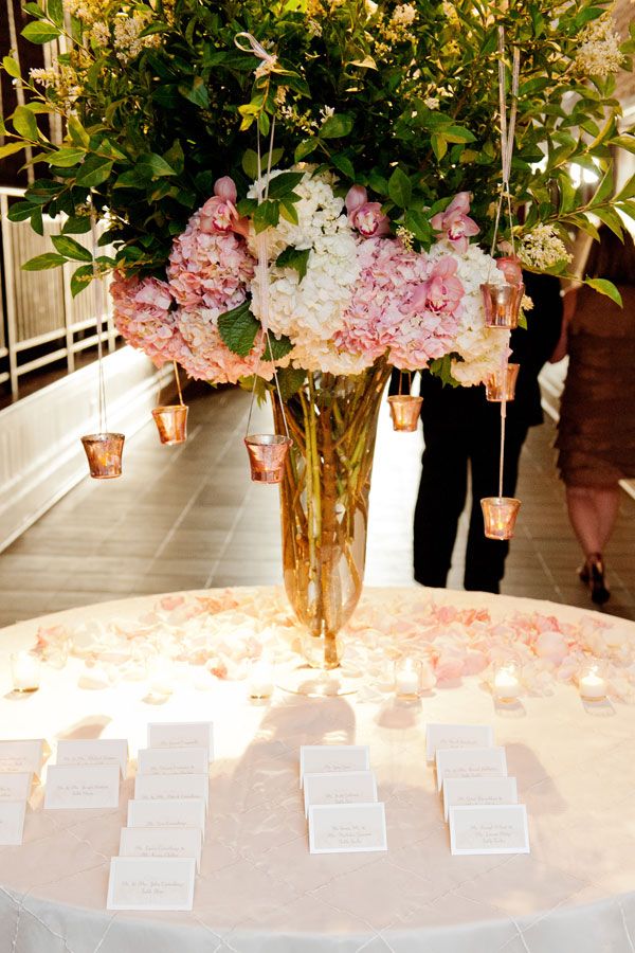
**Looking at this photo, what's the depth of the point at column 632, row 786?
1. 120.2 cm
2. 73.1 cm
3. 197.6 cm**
3

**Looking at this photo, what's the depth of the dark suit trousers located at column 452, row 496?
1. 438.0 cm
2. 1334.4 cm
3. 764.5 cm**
1

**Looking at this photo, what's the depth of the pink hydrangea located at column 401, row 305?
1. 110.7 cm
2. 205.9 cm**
2

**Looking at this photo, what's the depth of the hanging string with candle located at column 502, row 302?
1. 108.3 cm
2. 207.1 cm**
2

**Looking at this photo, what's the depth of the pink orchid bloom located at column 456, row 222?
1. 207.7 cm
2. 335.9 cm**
1

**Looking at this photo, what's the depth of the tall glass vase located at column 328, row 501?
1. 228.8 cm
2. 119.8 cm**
1

